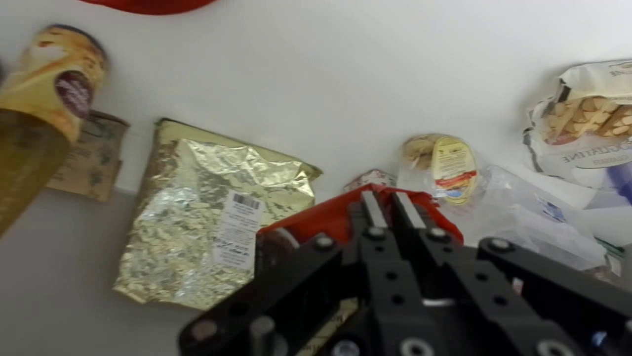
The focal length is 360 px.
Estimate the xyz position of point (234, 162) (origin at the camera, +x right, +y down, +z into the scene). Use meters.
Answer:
(-0.122, -0.026, 0.541)

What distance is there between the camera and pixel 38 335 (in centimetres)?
39.2

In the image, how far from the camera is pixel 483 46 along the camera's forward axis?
434 millimetres

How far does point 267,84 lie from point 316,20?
4.42 inches

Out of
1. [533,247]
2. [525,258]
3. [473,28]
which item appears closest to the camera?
[525,258]

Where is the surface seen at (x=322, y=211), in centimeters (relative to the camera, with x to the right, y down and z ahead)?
(0.3, 1.5, 17.2)

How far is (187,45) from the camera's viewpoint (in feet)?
1.410

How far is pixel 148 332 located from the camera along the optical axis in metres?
0.447

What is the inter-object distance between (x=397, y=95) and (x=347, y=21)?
0.436ft

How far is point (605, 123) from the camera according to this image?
1.456ft

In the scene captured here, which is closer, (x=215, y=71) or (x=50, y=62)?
(x=50, y=62)

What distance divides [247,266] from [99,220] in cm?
20.4

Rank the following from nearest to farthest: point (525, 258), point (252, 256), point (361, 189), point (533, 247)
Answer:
point (525, 258), point (361, 189), point (252, 256), point (533, 247)

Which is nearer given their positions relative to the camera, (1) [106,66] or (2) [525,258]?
(2) [525,258]

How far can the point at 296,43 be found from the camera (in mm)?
429

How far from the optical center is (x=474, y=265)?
103 millimetres

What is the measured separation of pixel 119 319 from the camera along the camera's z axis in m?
0.438

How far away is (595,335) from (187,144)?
49.3 cm

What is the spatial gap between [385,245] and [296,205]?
469mm

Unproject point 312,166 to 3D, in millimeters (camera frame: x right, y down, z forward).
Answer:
(-6, -22, 620)

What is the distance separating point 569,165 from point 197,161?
0.505 meters

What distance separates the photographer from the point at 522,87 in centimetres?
48.4
